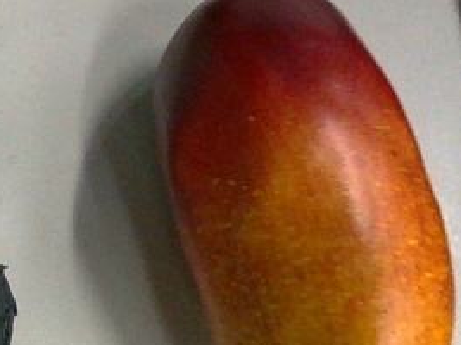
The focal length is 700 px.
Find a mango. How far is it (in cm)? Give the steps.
Location: (308, 230)
Edge pixels: (190, 272), (432, 193)
Size in the image = √((432 - 190)² + (272 - 193)²) = 255 px
Physical size ≈ 5.3 cm
Depth = focal length × physical size / size in the image = 700 × 5.3 / 255 = 14.5 cm
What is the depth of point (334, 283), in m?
0.131
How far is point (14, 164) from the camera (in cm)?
18.7
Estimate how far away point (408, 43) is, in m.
0.218
